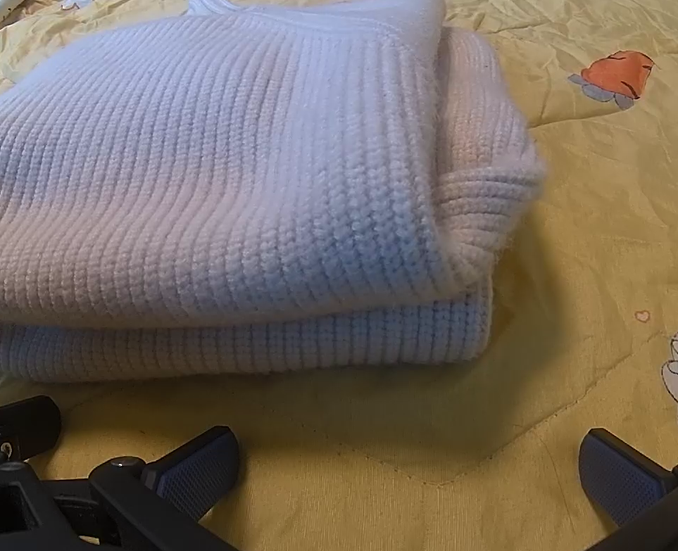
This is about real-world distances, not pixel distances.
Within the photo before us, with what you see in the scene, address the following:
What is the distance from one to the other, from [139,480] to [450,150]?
112mm

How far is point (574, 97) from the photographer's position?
0.874 feet

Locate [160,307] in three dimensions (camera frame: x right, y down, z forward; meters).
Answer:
(-0.045, 0.007, 0.126)

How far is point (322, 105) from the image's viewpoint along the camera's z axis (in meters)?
0.14

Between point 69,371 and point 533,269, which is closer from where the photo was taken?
point 69,371

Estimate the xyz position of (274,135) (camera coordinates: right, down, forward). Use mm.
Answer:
(-19, -40, 148)

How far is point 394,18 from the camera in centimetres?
19.3

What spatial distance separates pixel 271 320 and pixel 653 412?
0.12m

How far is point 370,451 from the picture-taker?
5.54 inches

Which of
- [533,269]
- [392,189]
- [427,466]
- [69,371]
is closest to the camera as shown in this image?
[392,189]

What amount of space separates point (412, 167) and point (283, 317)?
0.05m

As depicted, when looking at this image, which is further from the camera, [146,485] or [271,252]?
[271,252]

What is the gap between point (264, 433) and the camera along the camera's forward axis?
0.486ft

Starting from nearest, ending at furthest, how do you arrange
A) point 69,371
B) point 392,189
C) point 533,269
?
point 392,189, point 69,371, point 533,269

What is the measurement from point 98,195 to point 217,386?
0.07m

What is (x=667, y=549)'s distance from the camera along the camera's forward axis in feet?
0.18

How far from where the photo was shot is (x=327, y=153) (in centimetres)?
12.5

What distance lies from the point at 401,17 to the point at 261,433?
16.9 cm

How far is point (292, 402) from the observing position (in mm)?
153

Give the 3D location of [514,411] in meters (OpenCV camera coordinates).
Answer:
(0.051, 0.040, 0.145)

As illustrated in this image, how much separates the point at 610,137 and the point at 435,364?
16.8 cm

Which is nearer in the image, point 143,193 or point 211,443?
point 211,443

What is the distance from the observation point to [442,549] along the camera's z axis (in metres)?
0.12
